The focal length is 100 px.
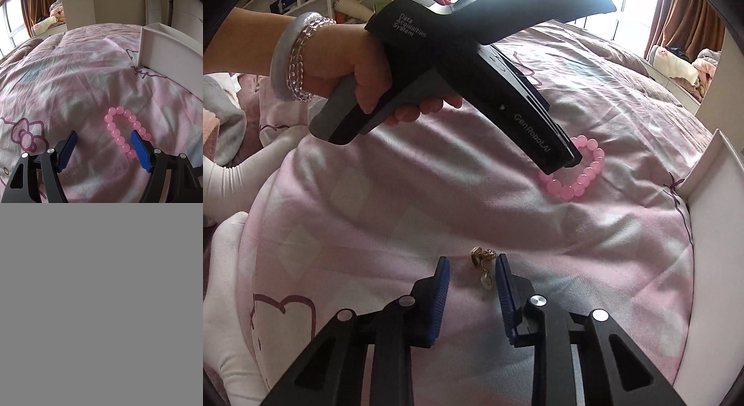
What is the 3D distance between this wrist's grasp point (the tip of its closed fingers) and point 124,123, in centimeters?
3.3

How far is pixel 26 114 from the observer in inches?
4.77

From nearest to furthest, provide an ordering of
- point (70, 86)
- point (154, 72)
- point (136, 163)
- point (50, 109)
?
1. point (136, 163)
2. point (50, 109)
3. point (70, 86)
4. point (154, 72)

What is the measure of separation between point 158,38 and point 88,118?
0.612 feet

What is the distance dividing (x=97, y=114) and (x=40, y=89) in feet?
0.394

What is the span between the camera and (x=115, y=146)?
0.368 ft

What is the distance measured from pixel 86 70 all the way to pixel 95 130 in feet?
0.373

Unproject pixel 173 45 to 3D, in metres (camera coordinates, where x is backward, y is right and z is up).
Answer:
(-0.113, 0.128, 0.104)

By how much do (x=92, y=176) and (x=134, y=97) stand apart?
0.133 metres

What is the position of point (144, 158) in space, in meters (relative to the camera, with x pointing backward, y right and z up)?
(-0.070, 0.039, -0.051)

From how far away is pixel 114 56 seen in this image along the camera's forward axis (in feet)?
0.679

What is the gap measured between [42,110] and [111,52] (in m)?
0.198

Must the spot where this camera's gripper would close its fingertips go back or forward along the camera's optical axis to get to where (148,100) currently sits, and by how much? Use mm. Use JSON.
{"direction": "forward", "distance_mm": 24}

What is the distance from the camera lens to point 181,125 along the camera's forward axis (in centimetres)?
11.9

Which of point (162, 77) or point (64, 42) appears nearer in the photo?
point (162, 77)

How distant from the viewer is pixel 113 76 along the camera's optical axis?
16.8 cm

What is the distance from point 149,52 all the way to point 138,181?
8.87 inches

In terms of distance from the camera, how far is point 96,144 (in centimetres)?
11.1

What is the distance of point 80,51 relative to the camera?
242 mm

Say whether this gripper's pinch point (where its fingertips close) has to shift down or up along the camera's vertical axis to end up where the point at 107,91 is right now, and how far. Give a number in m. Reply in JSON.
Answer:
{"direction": "up", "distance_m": 0.059}

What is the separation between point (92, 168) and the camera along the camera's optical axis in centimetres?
9.2

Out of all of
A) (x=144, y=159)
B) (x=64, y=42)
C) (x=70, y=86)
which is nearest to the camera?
(x=144, y=159)

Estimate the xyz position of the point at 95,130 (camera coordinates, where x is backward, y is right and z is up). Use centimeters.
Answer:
(-12.2, -0.8, -3.8)

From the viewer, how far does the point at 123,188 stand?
0.247 ft

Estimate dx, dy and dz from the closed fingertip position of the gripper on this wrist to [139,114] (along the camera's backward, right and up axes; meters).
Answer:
(-0.011, 0.058, 0.023)
